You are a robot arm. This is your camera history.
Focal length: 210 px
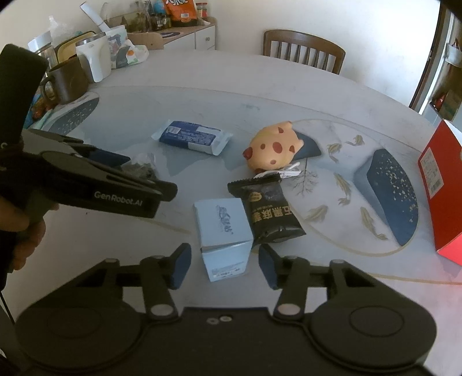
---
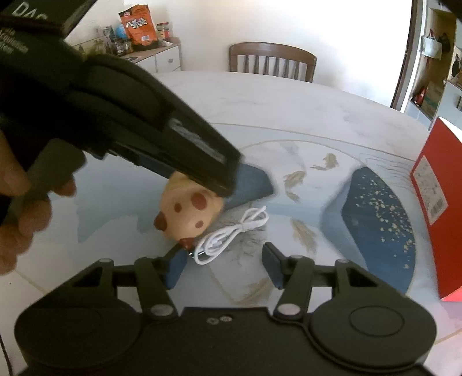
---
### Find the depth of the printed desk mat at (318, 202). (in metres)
That's 0.208 meters.

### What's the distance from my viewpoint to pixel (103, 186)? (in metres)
Approximately 0.225 meters.

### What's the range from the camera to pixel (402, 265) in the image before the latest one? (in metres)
0.177 meters, roughly.

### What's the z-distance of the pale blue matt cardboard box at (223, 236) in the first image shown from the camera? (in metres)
0.106 meters from the camera.

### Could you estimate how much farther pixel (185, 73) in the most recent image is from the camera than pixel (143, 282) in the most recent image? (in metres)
It's 0.446 meters farther away.

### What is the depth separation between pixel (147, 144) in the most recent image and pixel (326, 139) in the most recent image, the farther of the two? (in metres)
0.218 meters.

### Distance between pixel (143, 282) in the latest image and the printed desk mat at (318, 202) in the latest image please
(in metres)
Somewhere around 0.187 meters.

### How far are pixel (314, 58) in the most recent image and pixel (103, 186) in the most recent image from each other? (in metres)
approx 1.098 meters

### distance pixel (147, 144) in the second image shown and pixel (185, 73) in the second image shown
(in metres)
~0.553 meters

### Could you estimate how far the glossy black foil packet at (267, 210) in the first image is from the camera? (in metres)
Its depth is about 0.183 meters.

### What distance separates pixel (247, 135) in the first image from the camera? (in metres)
Looks like 0.295 meters.

